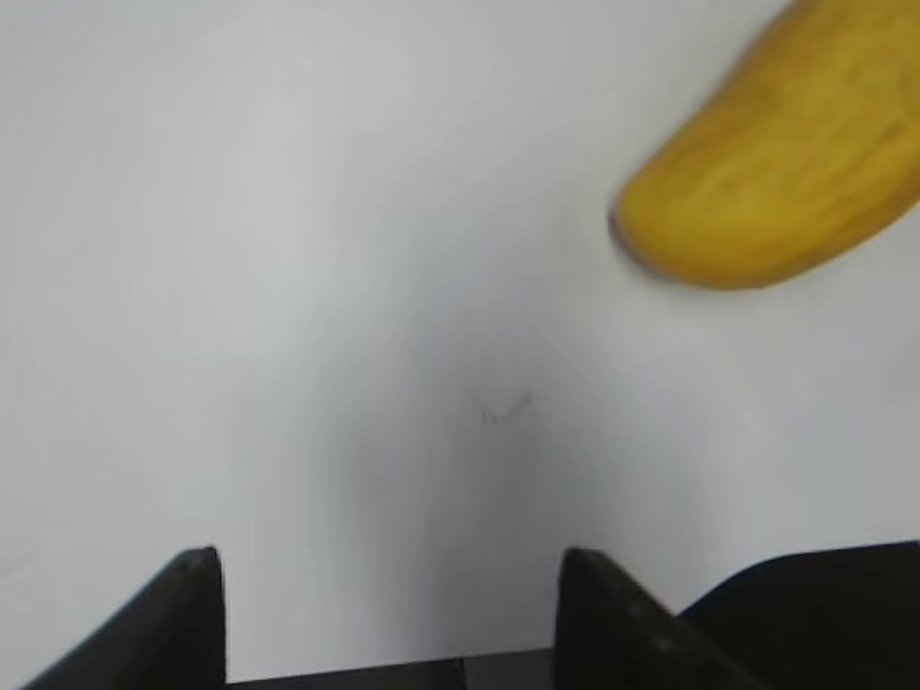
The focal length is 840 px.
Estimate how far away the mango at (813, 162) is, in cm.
22.5
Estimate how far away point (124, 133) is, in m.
0.25
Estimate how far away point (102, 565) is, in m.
0.27
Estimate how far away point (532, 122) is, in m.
0.26
